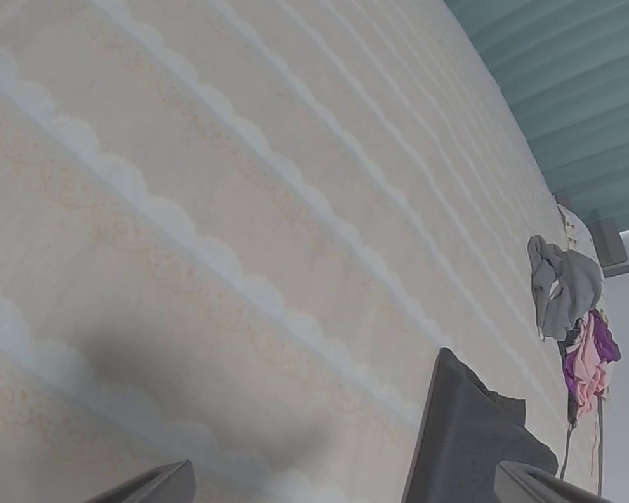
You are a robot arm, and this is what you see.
* **pixel <205, 386> depth (from camera):** 13.0 centimetres
* **pixel <268, 342> distance to camera:** 15.8 centimetres
* **pixel <320, 195> depth estimate:** 21.7 centimetres
* **d(pixel <331, 486>, pixel <205, 386>):** 9.0 centimetres
* **closest between pixel <421, 42> and pixel <347, 448>:** Pixel <347, 448>
* **distance from pixel <347, 448> to pixel <421, 42>:** 60.2 centimetres
* **pixel <603, 132> behind pixel <331, 486> (depth):** 104.9 centimetres
* **pixel <603, 132> → pixel <320, 195> length:** 174.5 centimetres
